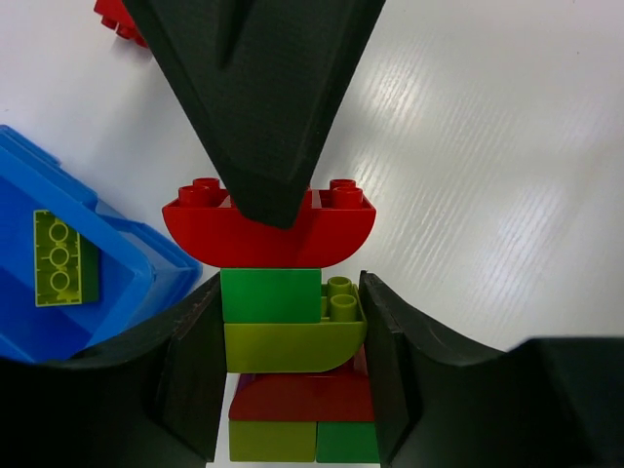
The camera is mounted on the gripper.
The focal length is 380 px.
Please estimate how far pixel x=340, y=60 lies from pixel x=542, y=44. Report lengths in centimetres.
26.5 centimeters.
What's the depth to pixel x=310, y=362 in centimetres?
12.8 centimeters.
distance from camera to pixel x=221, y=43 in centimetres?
6.9 centimeters.
